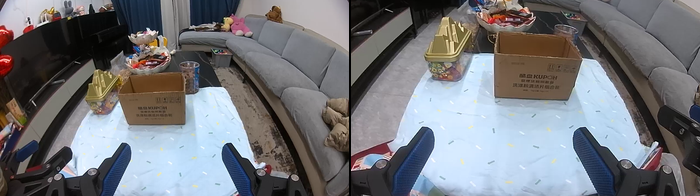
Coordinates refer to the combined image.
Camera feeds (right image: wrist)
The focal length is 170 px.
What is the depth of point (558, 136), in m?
0.406
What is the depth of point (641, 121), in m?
0.882
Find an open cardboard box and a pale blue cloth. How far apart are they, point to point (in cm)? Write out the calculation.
Open cardboard box: at (535, 72), depth: about 44.0 cm
Pale blue cloth: at (505, 127), depth: about 43.0 cm
Difference in the image plane: about 16.2 cm
Depth difference = 44.0 - 43.0 = 1.0 cm
Distance = sqrt(difference in the image plane^2 + depth difference^2) = sqrt(16.2^2 + 1.0^2) = 16.2 cm
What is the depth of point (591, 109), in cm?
47.4
